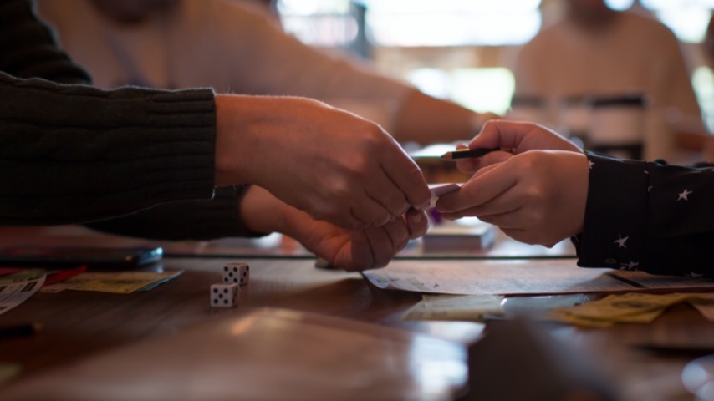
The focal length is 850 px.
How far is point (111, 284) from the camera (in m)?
0.992
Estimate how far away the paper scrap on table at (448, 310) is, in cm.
79.6
